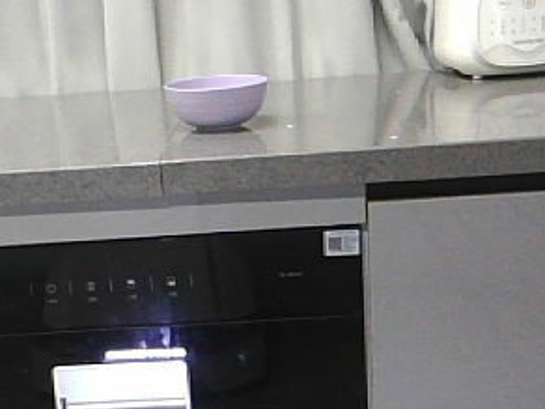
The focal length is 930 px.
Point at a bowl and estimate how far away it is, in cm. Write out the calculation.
Position in the image: (211, 101)
Endpoints: (170, 101), (262, 101)
Apparent span = 262 - 170 = 92 px
Actual span ≈ 11.4 cm
Distance = focal length × actual span / apparent span = 930 × 11.4 / 92 = 115.2 cm
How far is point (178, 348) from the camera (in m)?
1.108
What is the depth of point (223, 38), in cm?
161.9
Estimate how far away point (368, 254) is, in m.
1.062
